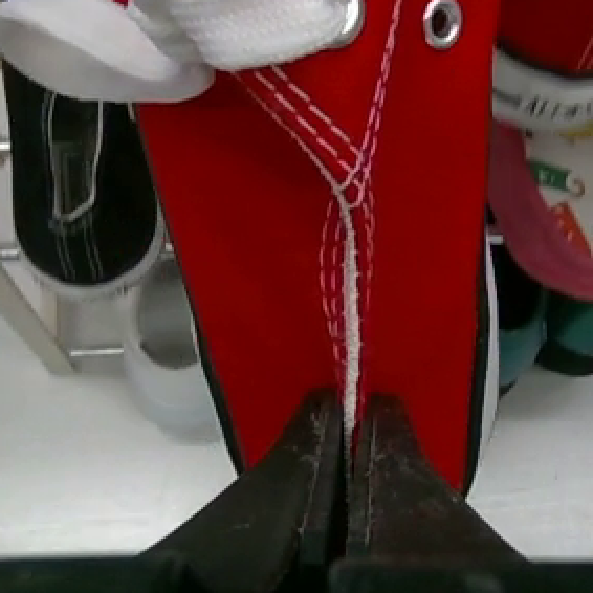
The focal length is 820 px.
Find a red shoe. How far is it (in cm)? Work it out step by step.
Position in the image: (321, 183)
Endpoints: (140, 127), (485, 144)
Size in the image = √((485 - 140)² + (144 - 127)²) = 345 px
Real size ≈ 5.6 cm
Depth = focal length × real size / size in the image = 820 × 5.6 / 345 = 13.3 cm
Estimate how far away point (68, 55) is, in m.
0.114
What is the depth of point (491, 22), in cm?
13.2
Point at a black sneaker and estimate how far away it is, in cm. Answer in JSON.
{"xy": [82, 189], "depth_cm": 31.6}
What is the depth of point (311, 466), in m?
0.104
